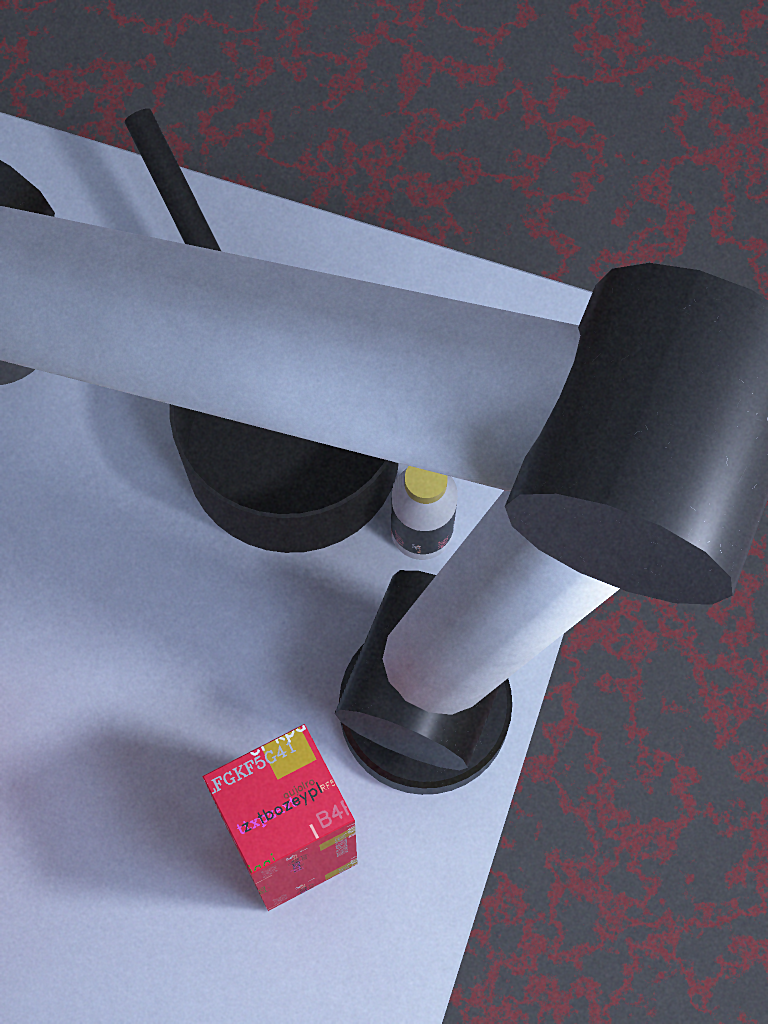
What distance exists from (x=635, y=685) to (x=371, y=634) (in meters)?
0.941

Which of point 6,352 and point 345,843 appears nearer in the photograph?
point 6,352

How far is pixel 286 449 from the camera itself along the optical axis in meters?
1.500

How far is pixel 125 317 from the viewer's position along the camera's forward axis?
0.876 m

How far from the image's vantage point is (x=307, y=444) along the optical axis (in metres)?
1.502

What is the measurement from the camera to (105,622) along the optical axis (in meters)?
1.462

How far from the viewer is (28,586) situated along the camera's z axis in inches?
57.89

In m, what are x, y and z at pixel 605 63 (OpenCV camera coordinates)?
(0.275, -0.556, 2.435)

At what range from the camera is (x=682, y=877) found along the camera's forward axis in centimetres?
213.1

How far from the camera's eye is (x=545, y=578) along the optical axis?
89.9cm

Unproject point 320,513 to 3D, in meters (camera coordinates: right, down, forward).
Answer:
(-0.045, 0.001, 1.390)

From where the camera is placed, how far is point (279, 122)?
2408 millimetres

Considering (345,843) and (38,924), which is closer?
(345,843)

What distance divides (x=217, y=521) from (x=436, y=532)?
17.2 centimetres

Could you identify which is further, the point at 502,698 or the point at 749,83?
the point at 749,83

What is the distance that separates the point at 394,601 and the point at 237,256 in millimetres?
459

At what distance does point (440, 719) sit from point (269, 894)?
0.584ft
